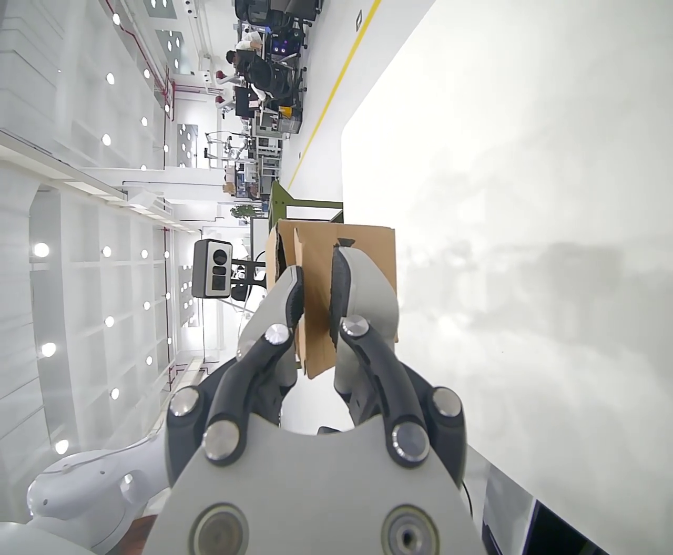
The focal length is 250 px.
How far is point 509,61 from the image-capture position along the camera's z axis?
22.8 centimetres

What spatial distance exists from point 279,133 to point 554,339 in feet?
14.470

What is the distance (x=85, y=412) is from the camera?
3761 millimetres

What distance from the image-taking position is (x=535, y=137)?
0.705ft

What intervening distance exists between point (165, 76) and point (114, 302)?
512.8 cm

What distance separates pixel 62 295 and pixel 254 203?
3.478m

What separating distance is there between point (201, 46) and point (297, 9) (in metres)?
4.031

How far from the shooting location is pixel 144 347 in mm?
5378

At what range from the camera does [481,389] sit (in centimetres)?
29.2

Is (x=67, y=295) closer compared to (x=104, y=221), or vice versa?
(x=67, y=295)

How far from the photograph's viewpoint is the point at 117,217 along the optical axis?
478.7 cm

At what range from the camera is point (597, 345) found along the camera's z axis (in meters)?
0.179

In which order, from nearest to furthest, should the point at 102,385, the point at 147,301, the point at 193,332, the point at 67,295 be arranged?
the point at 67,295
the point at 102,385
the point at 147,301
the point at 193,332

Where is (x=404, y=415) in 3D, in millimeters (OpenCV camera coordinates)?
(18, 37, 62)

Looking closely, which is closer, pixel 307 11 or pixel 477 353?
pixel 477 353

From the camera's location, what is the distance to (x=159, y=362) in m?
5.815

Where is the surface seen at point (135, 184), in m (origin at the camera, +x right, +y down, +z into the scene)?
(-3.671, -1.605, 4.476)

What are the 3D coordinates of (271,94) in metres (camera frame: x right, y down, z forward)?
(-0.796, -2.297, 3.162)

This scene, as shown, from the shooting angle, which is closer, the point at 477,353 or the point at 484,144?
the point at 484,144

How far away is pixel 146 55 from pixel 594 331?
7780 millimetres

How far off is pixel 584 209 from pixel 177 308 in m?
7.379

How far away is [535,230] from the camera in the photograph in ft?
0.732

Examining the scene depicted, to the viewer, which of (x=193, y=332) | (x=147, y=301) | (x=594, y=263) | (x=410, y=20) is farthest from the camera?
(x=193, y=332)
